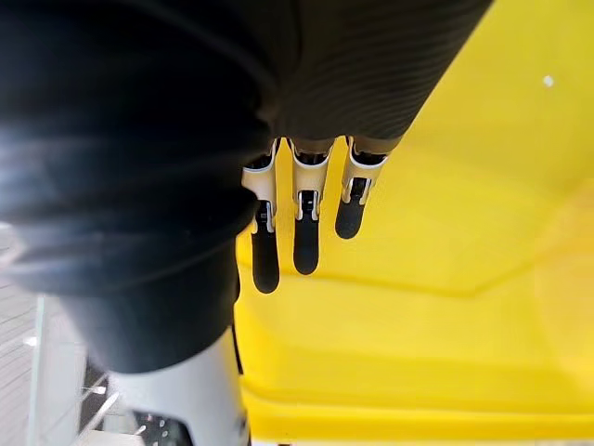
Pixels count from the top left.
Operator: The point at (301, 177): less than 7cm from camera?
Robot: No.
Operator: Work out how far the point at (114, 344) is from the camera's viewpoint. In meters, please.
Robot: 0.058m.
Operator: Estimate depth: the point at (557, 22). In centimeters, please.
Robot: 18.3cm.
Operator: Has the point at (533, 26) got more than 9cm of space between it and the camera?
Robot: Yes.
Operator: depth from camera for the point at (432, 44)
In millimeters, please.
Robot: 55mm.
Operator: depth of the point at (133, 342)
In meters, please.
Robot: 0.058m.
